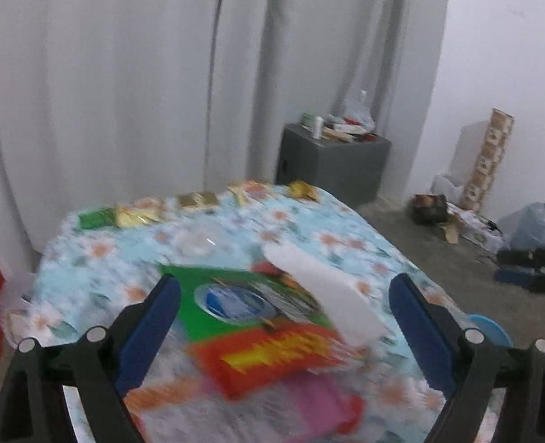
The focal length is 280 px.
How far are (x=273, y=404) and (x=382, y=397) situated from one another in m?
0.13

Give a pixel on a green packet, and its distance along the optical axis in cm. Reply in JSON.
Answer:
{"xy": [236, 297], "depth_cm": 22.1}

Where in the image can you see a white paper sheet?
[326, 293]

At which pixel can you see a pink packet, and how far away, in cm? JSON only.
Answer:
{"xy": [281, 420], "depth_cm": 16.9}

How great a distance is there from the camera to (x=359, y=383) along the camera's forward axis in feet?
0.82

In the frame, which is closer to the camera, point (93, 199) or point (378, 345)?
point (378, 345)

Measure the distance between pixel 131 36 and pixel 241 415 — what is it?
108.4 cm

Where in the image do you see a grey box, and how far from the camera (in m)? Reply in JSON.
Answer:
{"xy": [331, 162], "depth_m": 1.243}

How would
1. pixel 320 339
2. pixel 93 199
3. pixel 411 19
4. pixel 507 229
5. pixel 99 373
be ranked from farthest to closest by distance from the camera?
pixel 507 229 > pixel 411 19 > pixel 93 199 > pixel 320 339 > pixel 99 373

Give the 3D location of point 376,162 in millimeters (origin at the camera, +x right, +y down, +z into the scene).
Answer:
(571, -320, 1429)

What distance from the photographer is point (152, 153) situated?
102.2 centimetres

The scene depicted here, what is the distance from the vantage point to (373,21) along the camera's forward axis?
1184mm

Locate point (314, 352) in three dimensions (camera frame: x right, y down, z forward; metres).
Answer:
(0.030, 0.095, 0.185)

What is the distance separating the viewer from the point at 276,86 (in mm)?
1085

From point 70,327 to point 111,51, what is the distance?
0.93 m

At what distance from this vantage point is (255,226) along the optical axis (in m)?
0.46

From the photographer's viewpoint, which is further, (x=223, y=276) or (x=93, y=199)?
(x=93, y=199)

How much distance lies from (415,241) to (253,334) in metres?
1.38

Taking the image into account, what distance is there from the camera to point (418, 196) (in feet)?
5.04

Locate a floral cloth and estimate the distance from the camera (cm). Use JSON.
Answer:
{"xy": [236, 234], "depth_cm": 44.4}

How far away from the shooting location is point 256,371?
159 mm

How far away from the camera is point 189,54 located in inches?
34.85
